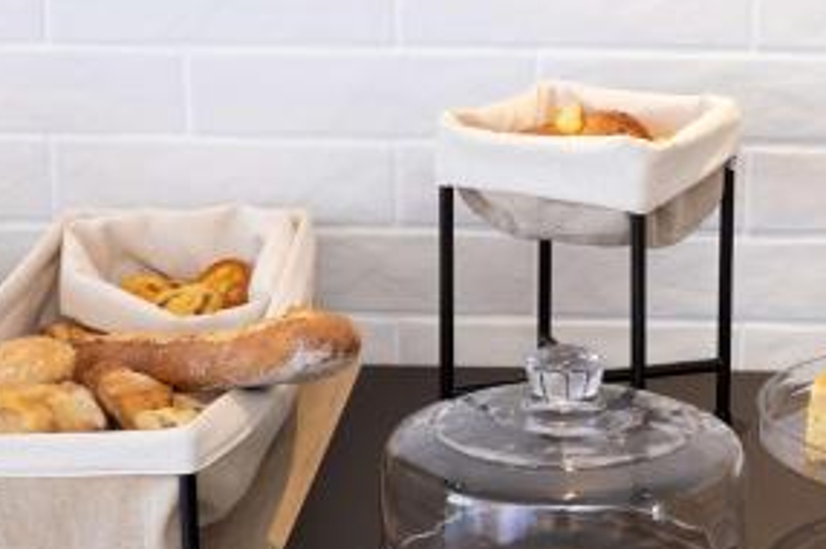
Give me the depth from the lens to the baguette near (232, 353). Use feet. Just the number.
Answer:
7.9
